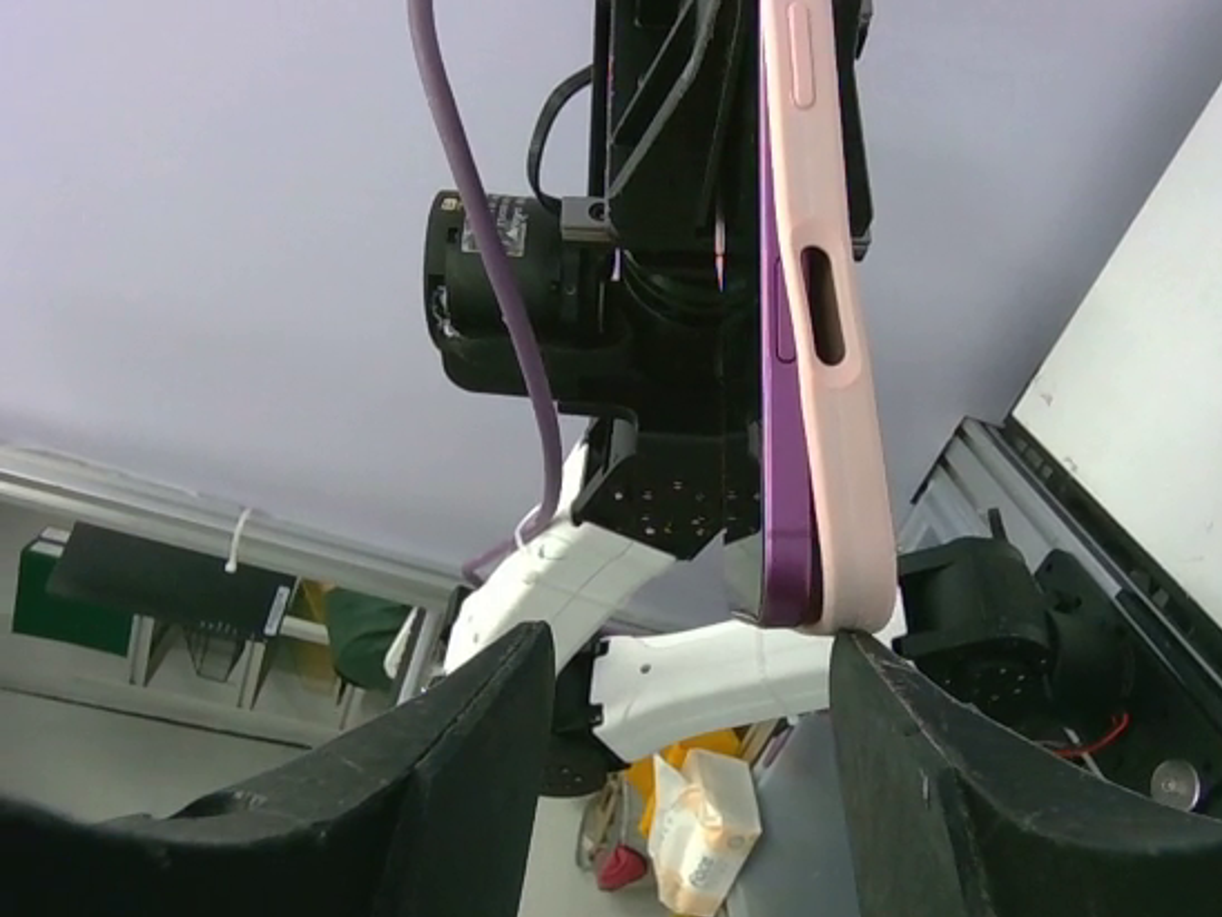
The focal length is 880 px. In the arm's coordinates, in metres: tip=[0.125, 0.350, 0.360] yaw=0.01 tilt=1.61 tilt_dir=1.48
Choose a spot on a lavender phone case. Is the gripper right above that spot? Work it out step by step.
Lavender phone case: at (790, 601)
Where the gripper would land: right of the image
Offset right in the image ≈ 0.018 m (measured in the arm's xy plane; from this camera angle, the point appears left of the landing spot)
Offset up in the image ≈ -0.002 m
Image right, in the arm's axes = (cos(yaw), sin(yaw)) = (cos(0.01), sin(0.01)) = (1.000, 0.010)
Image up, in the arm's axes = (-sin(yaw), cos(yaw)) = (-0.010, 1.000)
Move = offset right · image right + offset up · image up = 0.018 · (1.000, 0.010) + (-0.002) · (-0.010, 1.000) = (0.018, -0.002) m
Goal = tip + move = (0.125, 0.350) + (0.018, -0.002) = (0.143, 0.348) m
Distance to move = √(0.018² + (-0.002)²) = 0.018 m
Lined up (within 0.02 m)? 0.018 < 0.02, so yes
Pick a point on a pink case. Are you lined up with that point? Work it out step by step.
Pink case: at (799, 61)
Where the gripper would land: right of the image
Offset right in the image ≈ 0.076 m (measured in the arm's xy plane; from this camera angle, the point appears left of the landing spot)
Offset up in the image ≈ 0.058 m
Image right, in the arm's axes = (cos(yaw), sin(yaw)) = (cos(0.01), sin(0.01)) = (1.000, 0.010)
Image up, in the arm's axes = (-sin(yaw), cos(yaw)) = (-0.010, 1.000)
Move = offset right · image right + offset up · image up = 0.076 · (1.000, 0.010) + 0.058 · (-0.010, 1.000) = (0.075, 0.059) m
Goal = tip + move = (0.125, 0.350) + (0.075, 0.059) = (0.200, 0.409) m
Distance to move = √(0.075² + 0.059²) = 0.095 m
Lined up (within 0.02 m)? 0.095 ≥ 0.02, so no
